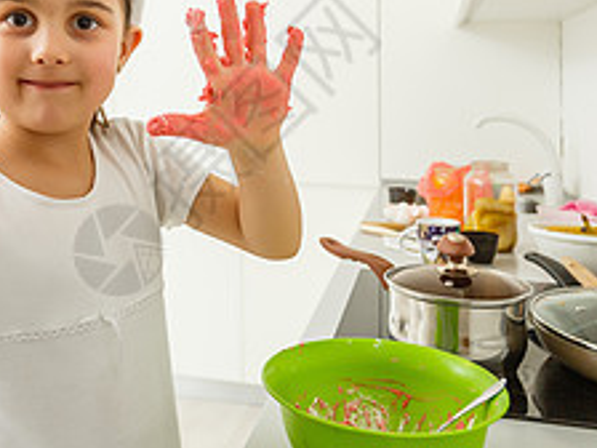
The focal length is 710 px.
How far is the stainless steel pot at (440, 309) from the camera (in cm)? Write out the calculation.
Edges: (320, 242), (527, 303)
Real span ≈ 24.3 cm
Apparent span = √((527 − 320)² + (303 − 242)²) = 216 px
Distance from the camera = focal length × real span / apparent span = 710 × 24.3 / 216 = 79.9 cm
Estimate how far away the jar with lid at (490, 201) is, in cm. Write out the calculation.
Edges: (499, 161), (499, 253)
Real span ≈ 19.6 cm
Apparent span = 253 − 161 = 92 px
Distance from the camera = focal length × real span / apparent span = 710 × 19.6 / 92 = 151.3 cm
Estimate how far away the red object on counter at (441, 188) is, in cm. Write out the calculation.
Edges: (444, 161), (437, 218)
Real span ≈ 14.4 cm
Apparent span = √((444 − 437)² + (218 − 161)²) = 57 px
Distance from the camera = focal length × real span / apparent span = 710 × 14.4 / 57 = 179.4 cm
